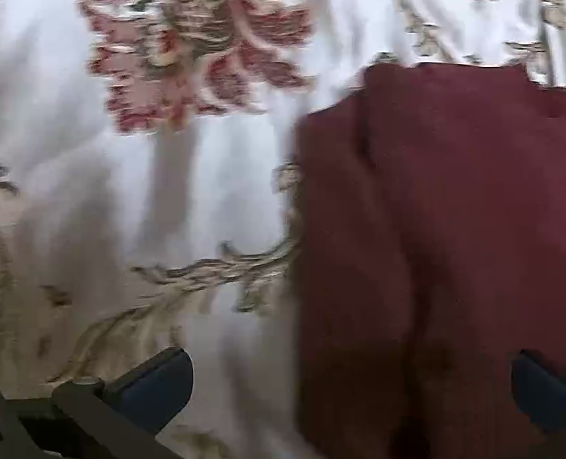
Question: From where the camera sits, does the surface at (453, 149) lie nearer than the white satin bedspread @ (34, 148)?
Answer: No

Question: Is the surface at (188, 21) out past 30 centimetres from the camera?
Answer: No

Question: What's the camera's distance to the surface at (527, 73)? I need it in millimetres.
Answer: 297 millimetres

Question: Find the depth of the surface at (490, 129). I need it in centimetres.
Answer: 26.1 centimetres

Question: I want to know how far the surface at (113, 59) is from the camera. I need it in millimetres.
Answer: 199 millimetres

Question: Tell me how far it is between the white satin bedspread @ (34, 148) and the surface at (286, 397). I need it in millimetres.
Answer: 134 millimetres

